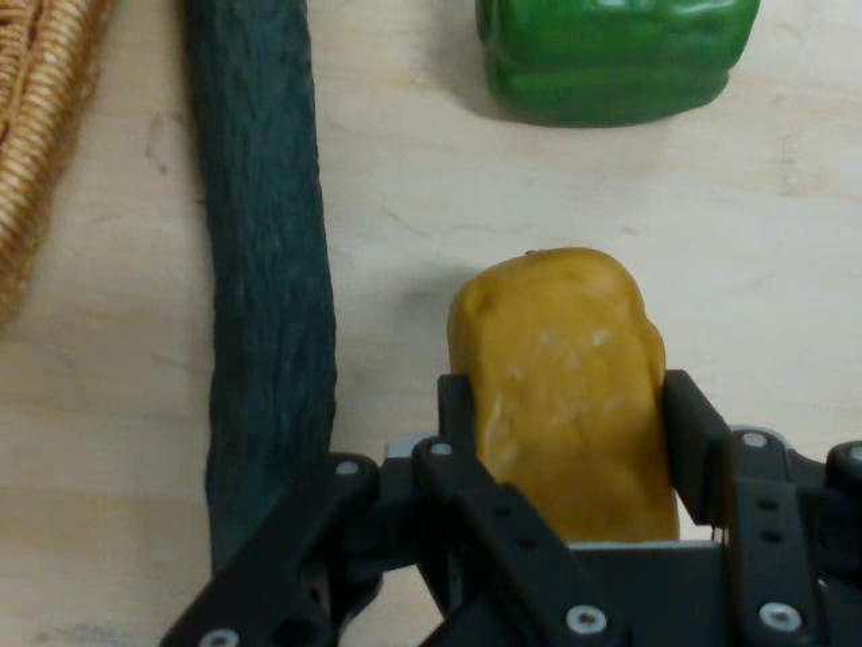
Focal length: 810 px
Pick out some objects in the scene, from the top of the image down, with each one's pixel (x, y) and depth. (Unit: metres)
wicker basket: [49, 49]; 0.194 m
green bell pepper: [552, 62]; 0.253 m
dark green cucumber: [272, 401]; 0.222 m

